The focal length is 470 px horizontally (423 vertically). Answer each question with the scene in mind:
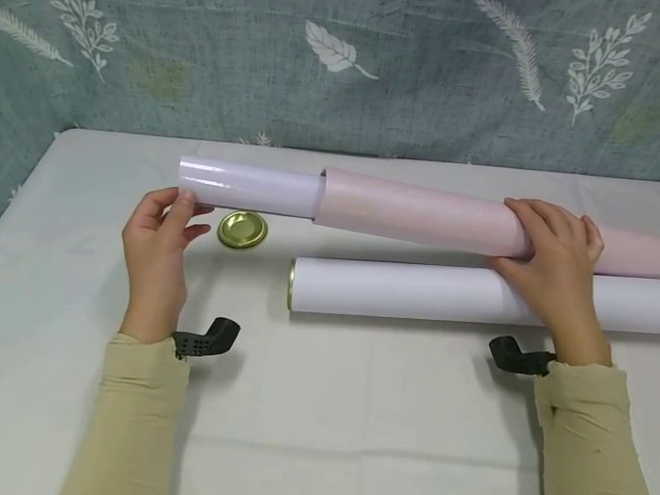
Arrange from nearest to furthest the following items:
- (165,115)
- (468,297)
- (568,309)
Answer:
(568,309) → (468,297) → (165,115)

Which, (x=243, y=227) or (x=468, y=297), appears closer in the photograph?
(x=468, y=297)

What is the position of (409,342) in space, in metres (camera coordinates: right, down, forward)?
(0.086, 0.115, 0.520)

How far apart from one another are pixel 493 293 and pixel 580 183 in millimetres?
306

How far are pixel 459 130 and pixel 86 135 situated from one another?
541 mm

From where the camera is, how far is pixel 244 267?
571 mm

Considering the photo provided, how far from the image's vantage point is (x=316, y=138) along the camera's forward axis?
2.160 ft

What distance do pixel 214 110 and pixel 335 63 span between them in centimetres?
19.4

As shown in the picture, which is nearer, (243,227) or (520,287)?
(520,287)

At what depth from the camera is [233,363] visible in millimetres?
504

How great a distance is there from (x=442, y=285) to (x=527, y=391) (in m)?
0.147

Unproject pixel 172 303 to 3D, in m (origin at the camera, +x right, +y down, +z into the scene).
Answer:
(-0.142, 0.056, 0.433)

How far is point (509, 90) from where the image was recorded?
0.597 meters

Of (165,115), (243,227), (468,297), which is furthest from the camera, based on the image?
(165,115)

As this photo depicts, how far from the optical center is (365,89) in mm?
595

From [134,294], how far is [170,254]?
0.165 feet

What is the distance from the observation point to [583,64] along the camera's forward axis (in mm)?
556

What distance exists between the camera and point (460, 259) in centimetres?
51.1

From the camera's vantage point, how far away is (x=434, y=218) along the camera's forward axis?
0.452 metres

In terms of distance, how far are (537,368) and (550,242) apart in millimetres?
133

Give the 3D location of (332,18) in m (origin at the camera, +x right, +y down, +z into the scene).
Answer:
(0.003, -0.294, 0.531)

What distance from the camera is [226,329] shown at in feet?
1.480

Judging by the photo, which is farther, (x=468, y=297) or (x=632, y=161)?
(x=632, y=161)
